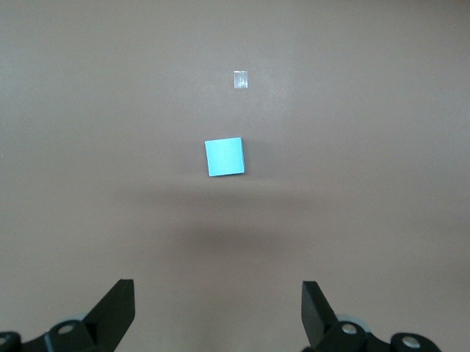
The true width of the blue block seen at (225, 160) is 6.4 cm.
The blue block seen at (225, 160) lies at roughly 50.9 cm from the camera.
